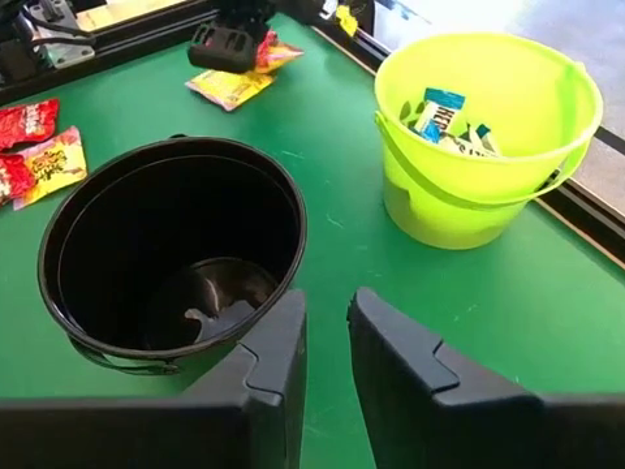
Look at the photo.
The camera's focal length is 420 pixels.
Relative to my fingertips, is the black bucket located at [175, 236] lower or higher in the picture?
Higher.
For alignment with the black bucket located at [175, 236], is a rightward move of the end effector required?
No.
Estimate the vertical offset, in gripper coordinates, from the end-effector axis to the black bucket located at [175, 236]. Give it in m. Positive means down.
0.058
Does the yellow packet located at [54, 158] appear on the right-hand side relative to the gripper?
No.
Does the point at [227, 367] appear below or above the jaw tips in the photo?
Below.
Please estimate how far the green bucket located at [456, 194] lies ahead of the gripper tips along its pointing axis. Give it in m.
0.173
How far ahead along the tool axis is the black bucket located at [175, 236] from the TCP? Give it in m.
0.202
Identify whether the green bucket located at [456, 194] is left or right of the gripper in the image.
right
